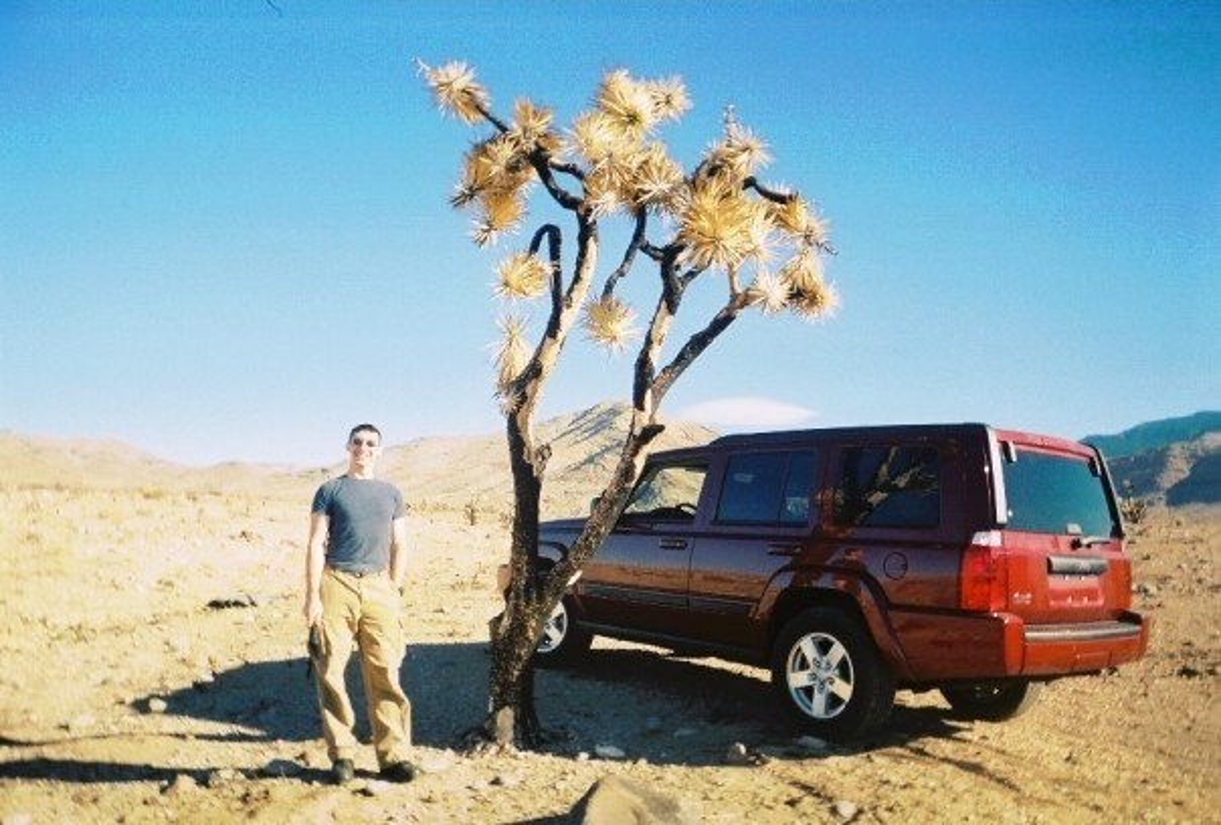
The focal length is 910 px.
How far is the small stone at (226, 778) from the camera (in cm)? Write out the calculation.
Edges: (206, 780), (246, 777)
True size ≈ 22.2 cm
Apparent size = sqrt((246 - 206)^2 + (780 - 777)^2) = 40 px
Distance = focal length * true size / apparent size = 910 * 22.2 / 40 = 505.1 cm
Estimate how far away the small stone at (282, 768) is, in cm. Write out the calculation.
Edges: (263, 767), (302, 768)
True size ≈ 22.4 cm
Apparent size = sqrt((302 - 263)^2 + (768 - 767)^2) = 39 px
Distance = focal length * true size / apparent size = 910 * 22.4 / 39 = 522.7 cm
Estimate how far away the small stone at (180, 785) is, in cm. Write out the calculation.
Edges: (162, 789), (197, 783)
True size ≈ 19.4 cm
Apparent size = sqrt((197 - 162)^2 + (789 - 783)^2) = 36 px
Distance = focal length * true size / apparent size = 910 * 19.4 / 36 = 490.4 cm
